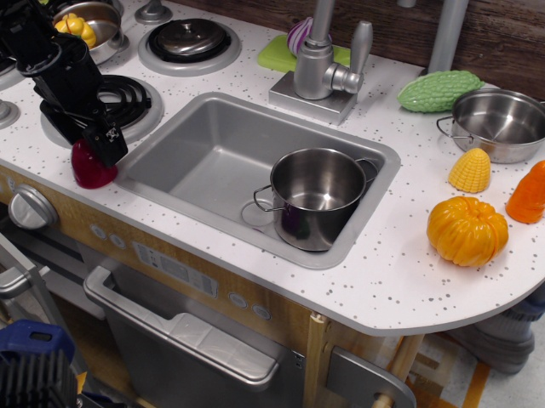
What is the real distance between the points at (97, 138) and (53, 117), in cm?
6.9
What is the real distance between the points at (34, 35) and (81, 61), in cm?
4.6
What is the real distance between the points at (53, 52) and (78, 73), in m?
0.030
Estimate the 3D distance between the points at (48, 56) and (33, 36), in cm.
2.0
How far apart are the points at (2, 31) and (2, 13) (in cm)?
3.0
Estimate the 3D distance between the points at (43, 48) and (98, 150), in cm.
9.5
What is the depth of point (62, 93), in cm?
44.0
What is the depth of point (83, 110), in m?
0.445
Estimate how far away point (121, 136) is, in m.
0.473
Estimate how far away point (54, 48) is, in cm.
42.9
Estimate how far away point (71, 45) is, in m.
0.431
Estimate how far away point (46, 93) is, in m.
0.448
